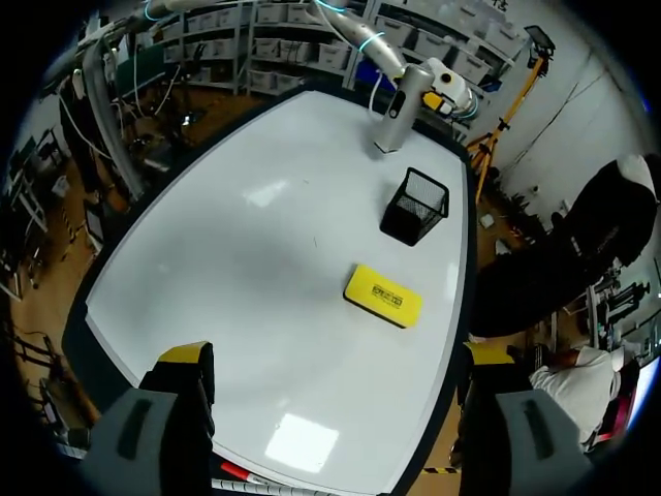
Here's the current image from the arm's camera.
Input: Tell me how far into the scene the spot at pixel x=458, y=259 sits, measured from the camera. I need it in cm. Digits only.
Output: 37.9
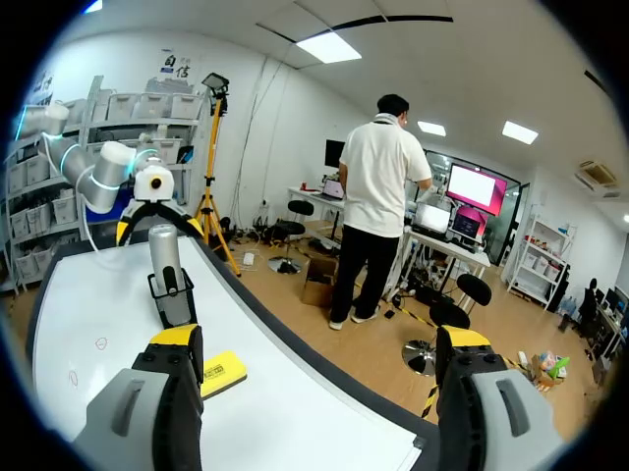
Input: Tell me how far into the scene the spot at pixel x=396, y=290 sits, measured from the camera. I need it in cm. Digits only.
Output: 193.1
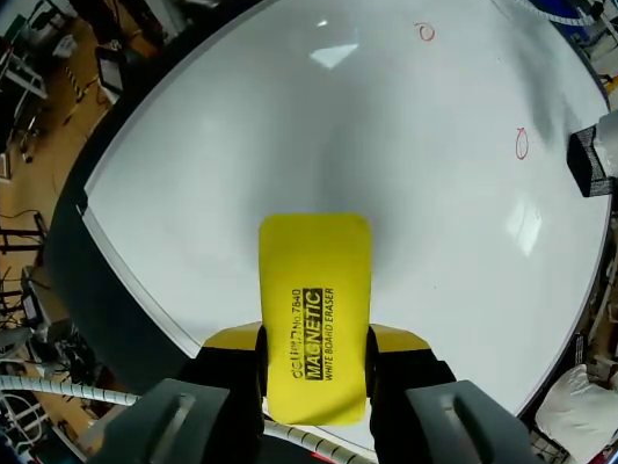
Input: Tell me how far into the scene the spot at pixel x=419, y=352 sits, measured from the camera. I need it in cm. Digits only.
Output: 7.3
